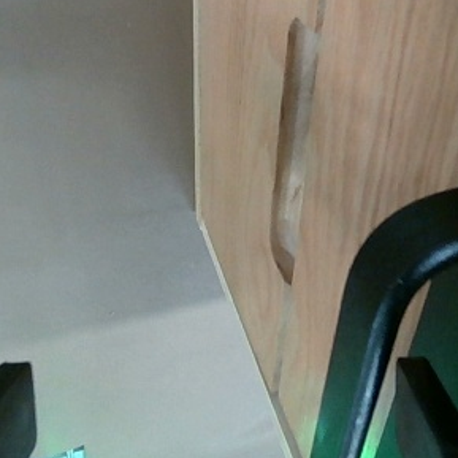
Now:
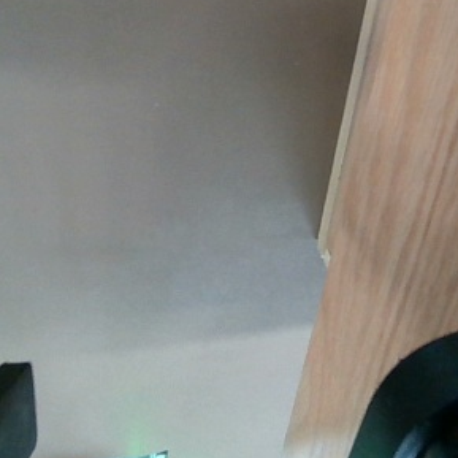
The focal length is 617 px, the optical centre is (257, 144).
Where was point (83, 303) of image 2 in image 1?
out of view
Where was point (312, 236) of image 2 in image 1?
[189, 208]
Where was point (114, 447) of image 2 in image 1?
hidden
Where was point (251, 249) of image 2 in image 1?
[125, 228]
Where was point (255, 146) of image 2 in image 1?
[105, 118]
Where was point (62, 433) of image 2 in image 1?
out of view
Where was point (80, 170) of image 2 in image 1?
out of view
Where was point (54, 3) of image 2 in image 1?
out of view
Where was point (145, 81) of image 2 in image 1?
out of view
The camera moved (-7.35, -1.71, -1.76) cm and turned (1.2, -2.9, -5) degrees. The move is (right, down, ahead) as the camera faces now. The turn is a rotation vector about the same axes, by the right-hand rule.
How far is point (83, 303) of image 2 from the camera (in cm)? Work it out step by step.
In image 1: out of view, so can't triangulate
Depth ≈ 45.6 cm
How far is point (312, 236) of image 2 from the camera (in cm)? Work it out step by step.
In image 1: (189, 208)
Lens distortion: small
Without the rotation = (189, 208) rotated by (-1.2, 2.9, 5) degrees = (214, 216)
Disparity in x = 214 - 312 = -98 px
Pixels from centre = 214 - 257 = -43 px
Depth = (focal length × move right - pixels from centre × move ahead) / disparity = (617 × (-7.35) - (-43) × (-1.76)) / (-98) = (-4534.95 - 75.68) / (-98) = -4610.63 / (-98) = 47.0 cm
